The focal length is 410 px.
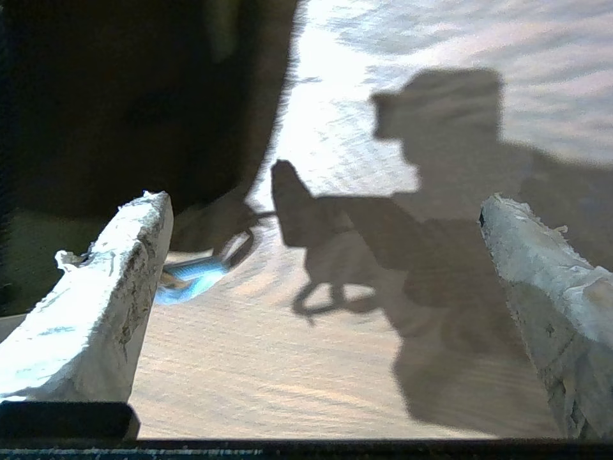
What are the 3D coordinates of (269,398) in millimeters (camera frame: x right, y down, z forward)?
(-28, 127, 310)

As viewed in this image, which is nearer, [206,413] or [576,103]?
[576,103]

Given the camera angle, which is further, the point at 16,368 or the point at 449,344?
the point at 449,344

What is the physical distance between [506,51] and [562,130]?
0.057m

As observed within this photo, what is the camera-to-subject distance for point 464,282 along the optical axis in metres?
0.272

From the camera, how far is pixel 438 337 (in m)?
0.284

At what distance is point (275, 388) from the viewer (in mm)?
307

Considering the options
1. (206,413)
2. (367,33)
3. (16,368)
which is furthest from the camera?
(206,413)

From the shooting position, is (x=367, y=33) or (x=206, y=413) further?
(x=206, y=413)

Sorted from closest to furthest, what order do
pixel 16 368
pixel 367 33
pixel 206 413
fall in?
pixel 16 368 < pixel 367 33 < pixel 206 413

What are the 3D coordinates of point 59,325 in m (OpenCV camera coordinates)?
(-0.046, 0.018, 0.075)

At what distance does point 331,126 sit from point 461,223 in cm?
10.2

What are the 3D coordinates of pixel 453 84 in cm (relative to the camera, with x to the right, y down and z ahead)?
(8.7, -8.6, 24.7)

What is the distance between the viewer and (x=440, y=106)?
25.0cm

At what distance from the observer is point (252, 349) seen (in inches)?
11.84

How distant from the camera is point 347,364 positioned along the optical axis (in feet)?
0.970

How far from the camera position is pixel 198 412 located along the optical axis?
320 mm

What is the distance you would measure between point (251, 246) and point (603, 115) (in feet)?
0.746

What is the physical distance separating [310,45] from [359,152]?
7.0 cm

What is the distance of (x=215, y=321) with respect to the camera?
29.8 centimetres

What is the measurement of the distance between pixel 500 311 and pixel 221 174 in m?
0.204

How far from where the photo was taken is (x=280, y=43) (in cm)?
24.1

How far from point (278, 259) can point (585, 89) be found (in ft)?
0.690
